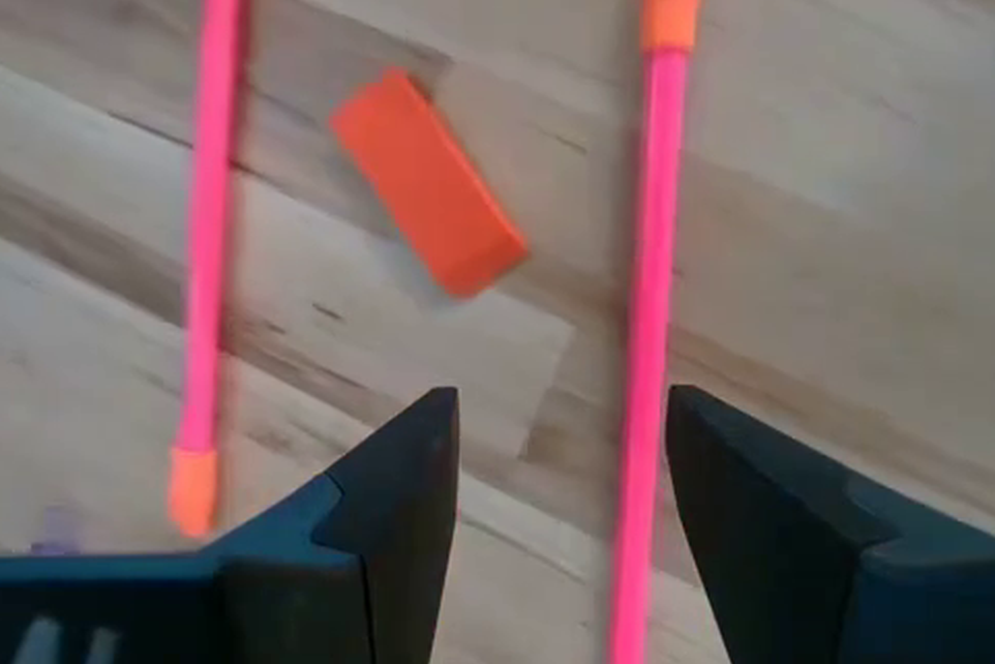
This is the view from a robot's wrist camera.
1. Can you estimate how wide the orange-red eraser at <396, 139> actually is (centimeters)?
2.1
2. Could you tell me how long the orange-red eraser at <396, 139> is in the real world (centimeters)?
5.2
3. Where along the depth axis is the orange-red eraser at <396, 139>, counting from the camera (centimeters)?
15.0
